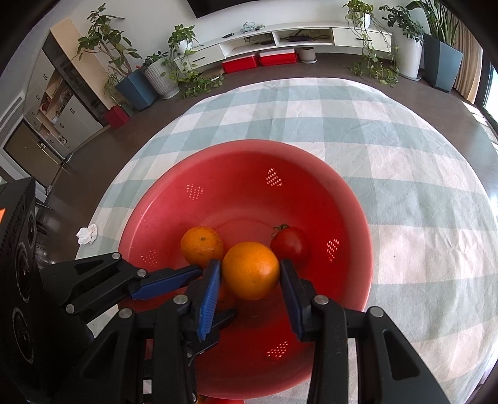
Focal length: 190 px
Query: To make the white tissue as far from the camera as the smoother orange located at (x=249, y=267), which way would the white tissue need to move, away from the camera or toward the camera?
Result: Toward the camera
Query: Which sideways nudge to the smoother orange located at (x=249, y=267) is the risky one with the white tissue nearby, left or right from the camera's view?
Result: Left
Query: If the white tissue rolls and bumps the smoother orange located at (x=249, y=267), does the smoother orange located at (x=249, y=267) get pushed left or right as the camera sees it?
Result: Right
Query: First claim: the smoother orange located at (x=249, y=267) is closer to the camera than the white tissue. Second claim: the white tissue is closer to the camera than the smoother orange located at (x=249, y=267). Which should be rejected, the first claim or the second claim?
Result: The second claim
